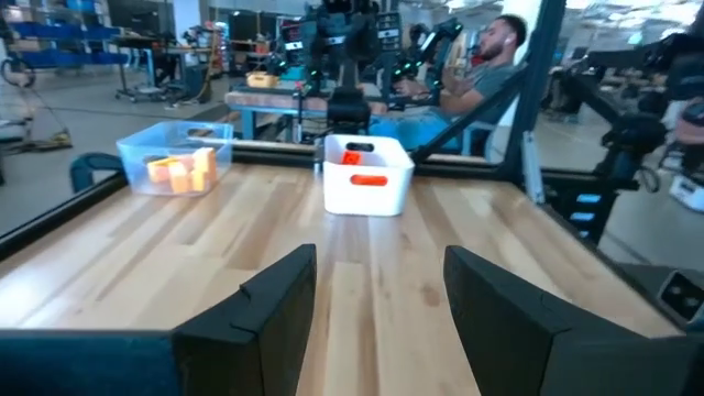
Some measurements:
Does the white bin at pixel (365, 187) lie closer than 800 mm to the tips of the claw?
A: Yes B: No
A
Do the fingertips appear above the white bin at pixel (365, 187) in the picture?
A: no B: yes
A
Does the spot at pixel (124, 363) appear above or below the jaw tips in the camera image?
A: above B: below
B
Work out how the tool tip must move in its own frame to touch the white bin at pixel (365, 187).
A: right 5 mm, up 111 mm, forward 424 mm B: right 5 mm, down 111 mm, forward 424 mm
B
